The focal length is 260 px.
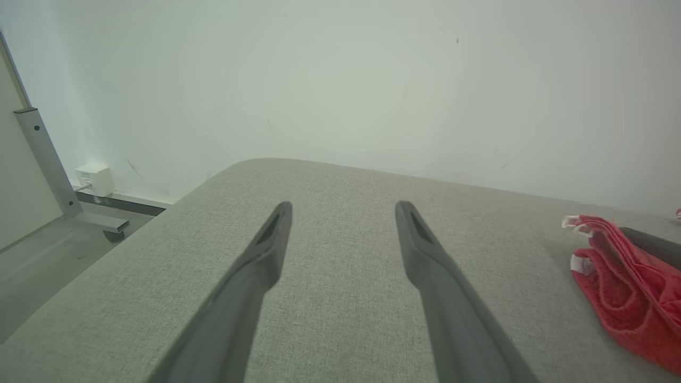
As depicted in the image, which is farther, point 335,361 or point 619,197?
point 619,197

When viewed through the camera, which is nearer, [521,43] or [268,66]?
[521,43]

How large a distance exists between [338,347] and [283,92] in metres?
0.582

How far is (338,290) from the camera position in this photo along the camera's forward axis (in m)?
0.246

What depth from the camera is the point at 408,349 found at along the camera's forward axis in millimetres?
205

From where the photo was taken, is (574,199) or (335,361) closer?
(335,361)

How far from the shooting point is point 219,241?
29.7 centimetres

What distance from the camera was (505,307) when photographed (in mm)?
237

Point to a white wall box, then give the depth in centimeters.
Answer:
[95, 178], 81.0 centimeters

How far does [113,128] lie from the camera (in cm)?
74.8

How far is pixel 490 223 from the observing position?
348mm

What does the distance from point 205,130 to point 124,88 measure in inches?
10.16

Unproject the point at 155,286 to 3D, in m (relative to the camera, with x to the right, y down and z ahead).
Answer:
(-0.180, 0.081, 0.242)

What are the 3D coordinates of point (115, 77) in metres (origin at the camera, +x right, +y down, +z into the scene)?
(-0.623, -0.345, 0.674)

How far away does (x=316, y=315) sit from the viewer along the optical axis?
225 millimetres

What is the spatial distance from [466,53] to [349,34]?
250 millimetres

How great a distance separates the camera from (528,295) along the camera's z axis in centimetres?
24.8

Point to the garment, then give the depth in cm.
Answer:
(622, 287), 21.8 cm

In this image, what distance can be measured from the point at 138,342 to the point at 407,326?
219 millimetres
